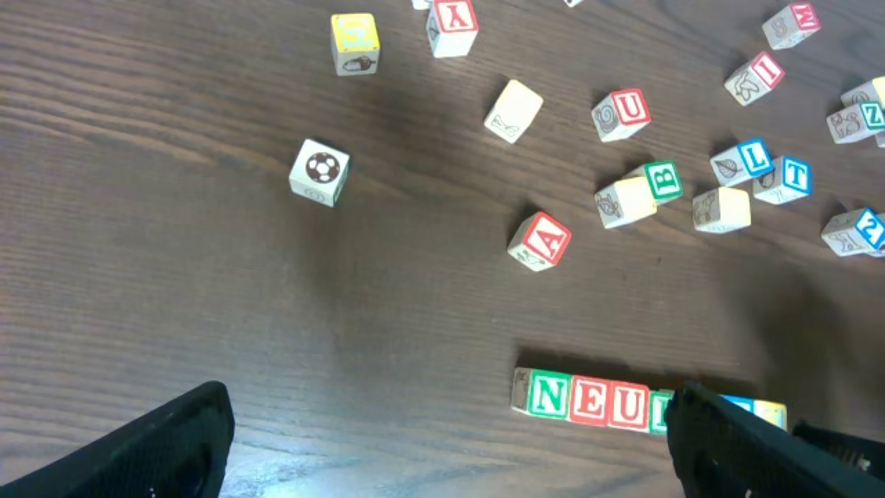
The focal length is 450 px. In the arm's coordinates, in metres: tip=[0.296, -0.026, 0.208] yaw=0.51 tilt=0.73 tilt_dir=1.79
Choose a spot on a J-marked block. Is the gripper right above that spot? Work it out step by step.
J-marked block: pixel (721, 206)
Where the gripper would land: (360, 374)
Offset right in the picture ≈ 0.276 m
Offset up in the picture ≈ 0.133 m
Picture right, in the arm's axes = (cos(yaw), sin(yaw)) = (cos(0.51), sin(0.51)) = (0.873, 0.488)
Picture up, in the arm's axes = (-sin(yaw), cos(yaw)) = (-0.488, 0.873)
Move = offset right · picture right + offset up · picture up = 0.276 · (0.873, 0.488) + 0.133 · (-0.488, 0.873) = (0.176, 0.251) m
Target = tip + move = (0.296, -0.026) + (0.176, 0.251) = (0.472, 0.225) m
Length of the move = √(0.176² + 0.251²) = 0.307 m
Lined up (within 0.02 m)? 0.307 ≥ 0.02, so no
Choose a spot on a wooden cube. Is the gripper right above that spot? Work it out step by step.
Wooden cube: pixel (508, 119)
Where the gripper would land: (360, 374)
Offset right in the picture ≈ 0.096 m
Offset up in the picture ≈ 0.187 m
Picture right, in the arm's axes = (cos(yaw), sin(yaw)) = (cos(0.51), sin(0.51)) = (0.873, 0.488)
Picture up, in the arm's axes = (-sin(yaw), cos(yaw)) = (-0.488, 0.873)
Move = offset right · picture right + offset up · picture up = 0.096 · (0.873, 0.488) + 0.187 · (-0.488, 0.873) = (-0.007, 0.210) m
Target = tip + move = (0.296, -0.026) + (-0.007, 0.210) = (0.289, 0.184) m
Length of the move = √((-0.007)² + 0.210²) = 0.210 m
Lined up (within 0.02 m)? 0.210 ≥ 0.02, so no
